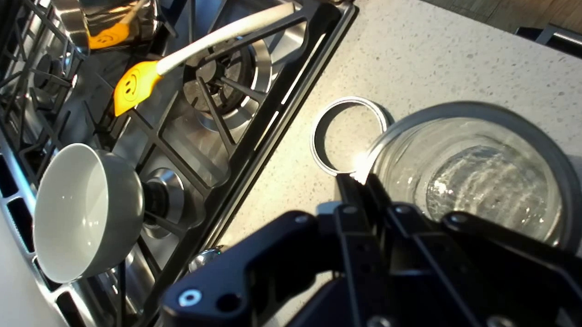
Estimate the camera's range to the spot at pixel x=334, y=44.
15.0 inches
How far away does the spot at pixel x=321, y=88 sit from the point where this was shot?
15.4 inches
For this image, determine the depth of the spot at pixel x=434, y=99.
12.8 inches
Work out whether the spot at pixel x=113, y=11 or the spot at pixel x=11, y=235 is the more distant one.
the spot at pixel x=11, y=235
